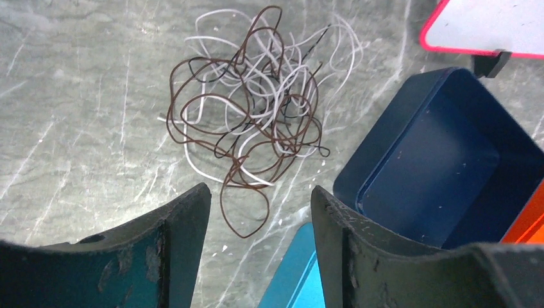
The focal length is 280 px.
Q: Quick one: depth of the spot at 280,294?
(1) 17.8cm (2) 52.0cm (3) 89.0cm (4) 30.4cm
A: 4
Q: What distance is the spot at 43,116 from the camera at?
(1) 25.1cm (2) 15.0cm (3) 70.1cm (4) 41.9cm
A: 1
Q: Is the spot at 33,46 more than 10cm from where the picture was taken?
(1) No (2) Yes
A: 2
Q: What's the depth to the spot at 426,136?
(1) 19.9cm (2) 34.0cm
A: 2
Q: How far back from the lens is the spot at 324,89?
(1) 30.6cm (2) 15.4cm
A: 1
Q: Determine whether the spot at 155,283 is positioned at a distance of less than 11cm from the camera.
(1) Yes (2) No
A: 1
